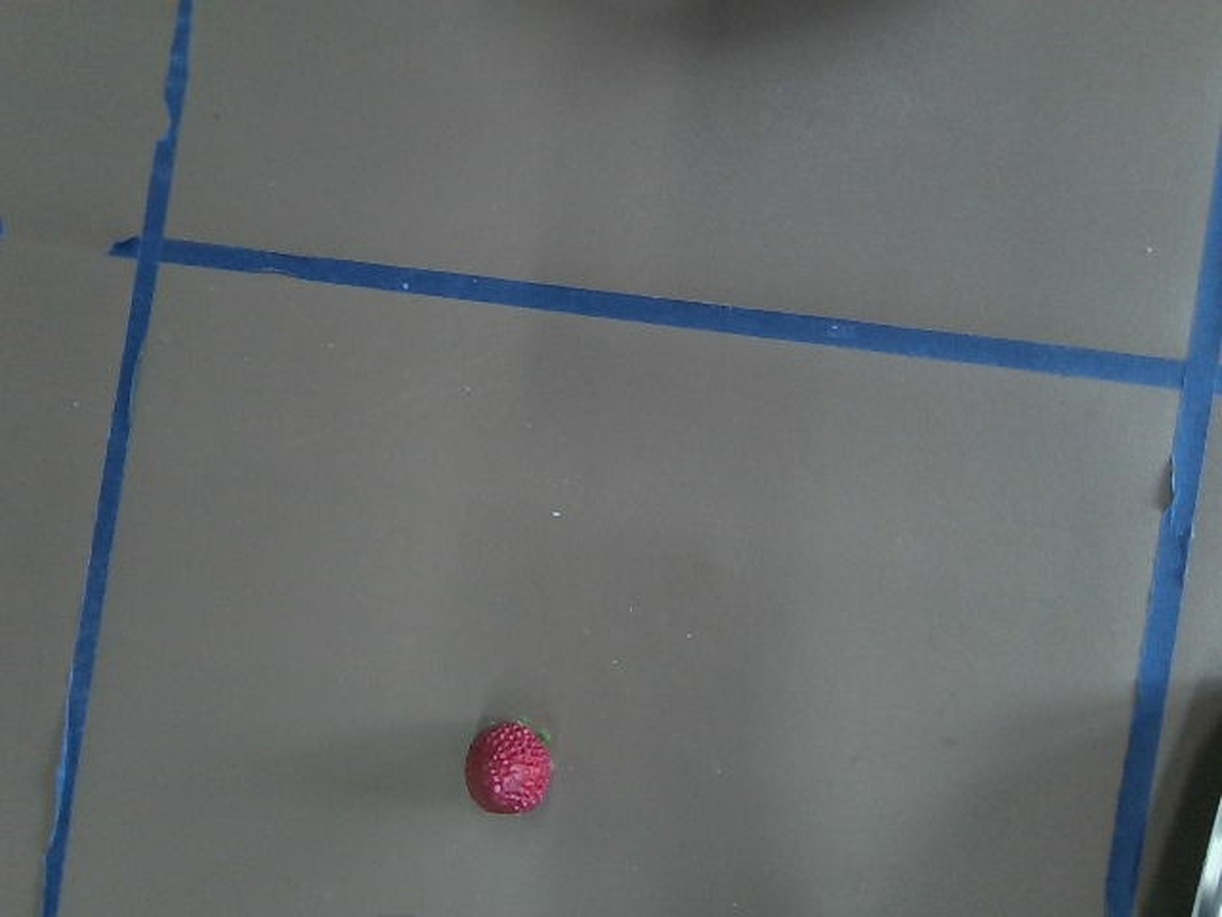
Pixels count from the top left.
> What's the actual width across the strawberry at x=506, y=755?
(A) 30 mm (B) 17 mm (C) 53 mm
(A) 30 mm
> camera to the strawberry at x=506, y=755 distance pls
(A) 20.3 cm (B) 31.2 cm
(B) 31.2 cm
